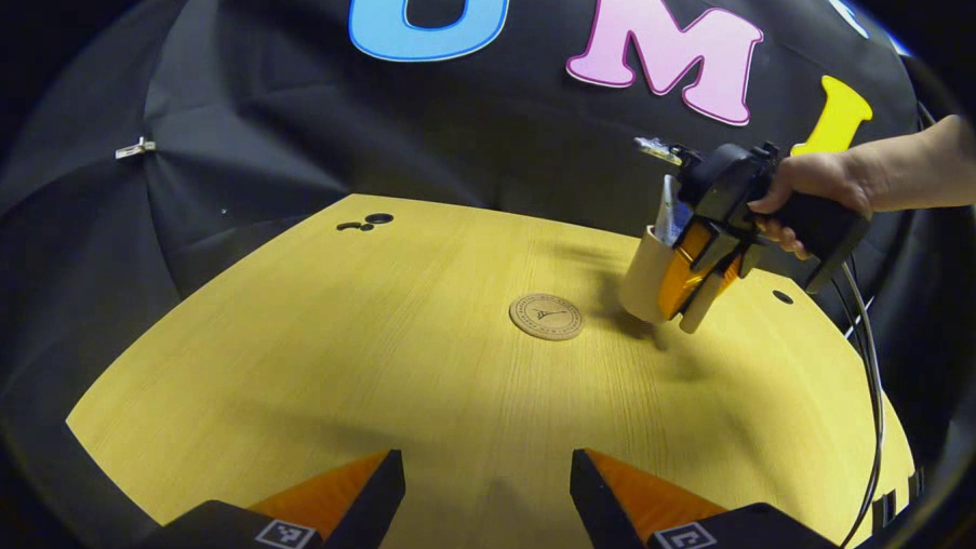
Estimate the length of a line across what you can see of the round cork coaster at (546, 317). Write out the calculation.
True size ≈ 9.0 cm
Edges: (509, 307), (582, 326)
Size in the image = √((582 - 509)² + (326 - 307)²) = 75 px
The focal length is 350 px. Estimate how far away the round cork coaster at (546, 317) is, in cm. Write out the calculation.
Distance from the camera = focal length · true size / size in the image = 350 · 9.0 / 75 = 42.0 cm
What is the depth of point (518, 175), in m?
0.611
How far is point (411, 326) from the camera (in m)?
0.357
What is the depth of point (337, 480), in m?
0.109
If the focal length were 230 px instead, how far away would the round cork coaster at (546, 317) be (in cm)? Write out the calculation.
Distance from the camera = focal length · true size / size in the image = 230 · 9.0 / 75 = 27.6 cm
